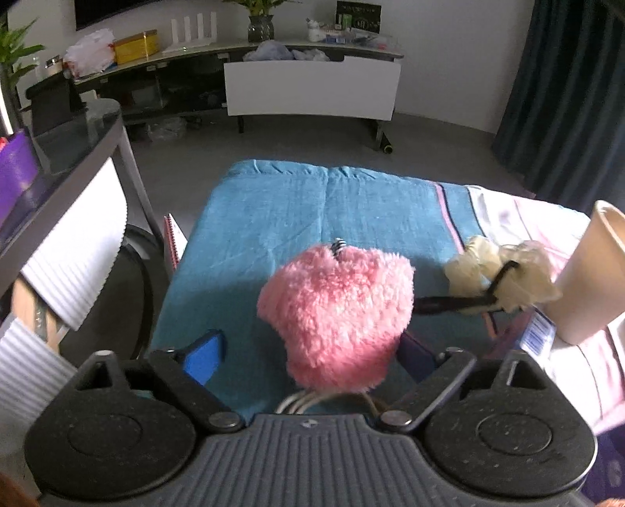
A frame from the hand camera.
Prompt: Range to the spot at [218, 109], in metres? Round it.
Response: The range from the camera to the spot at [218, 109] is 0.95 m.

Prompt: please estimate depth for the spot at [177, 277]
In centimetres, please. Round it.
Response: In camera coordinates, the spot at [177, 277] has a depth of 20 cm.

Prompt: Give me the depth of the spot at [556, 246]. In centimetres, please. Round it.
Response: The distance from the camera to the spot at [556, 246] is 24 cm.

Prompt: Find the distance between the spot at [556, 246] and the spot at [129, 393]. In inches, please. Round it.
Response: The spot at [556, 246] and the spot at [129, 393] sit about 15 in from each other.

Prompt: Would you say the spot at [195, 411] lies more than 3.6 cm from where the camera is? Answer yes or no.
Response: yes

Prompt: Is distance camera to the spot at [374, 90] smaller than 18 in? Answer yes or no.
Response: no

